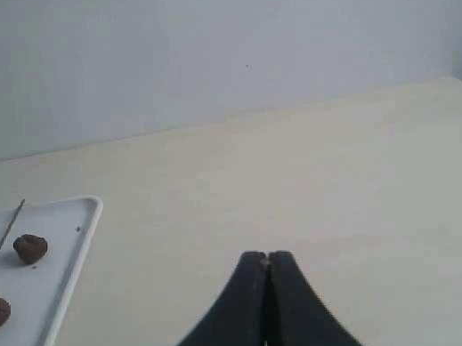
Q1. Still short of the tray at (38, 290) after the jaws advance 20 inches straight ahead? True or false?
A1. false

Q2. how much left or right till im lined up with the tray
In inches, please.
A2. 8.0 inches left

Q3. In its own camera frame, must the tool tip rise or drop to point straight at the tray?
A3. down

